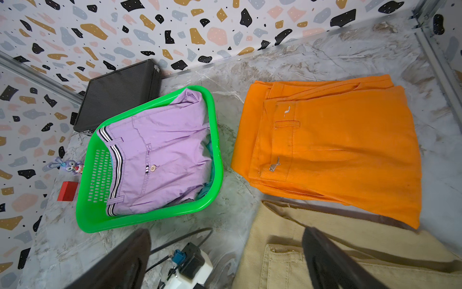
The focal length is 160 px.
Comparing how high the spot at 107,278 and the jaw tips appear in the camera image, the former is lower.
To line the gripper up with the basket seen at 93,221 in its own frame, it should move 31 centimetres left and 23 centimetres down.
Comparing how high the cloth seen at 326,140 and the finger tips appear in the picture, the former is higher.
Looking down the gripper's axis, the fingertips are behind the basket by 19 centimetres.
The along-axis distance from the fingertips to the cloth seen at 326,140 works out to 22 centimetres.
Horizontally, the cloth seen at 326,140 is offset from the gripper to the right.
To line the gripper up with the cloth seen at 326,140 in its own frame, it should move 19 centimetres right and 5 centimetres down.
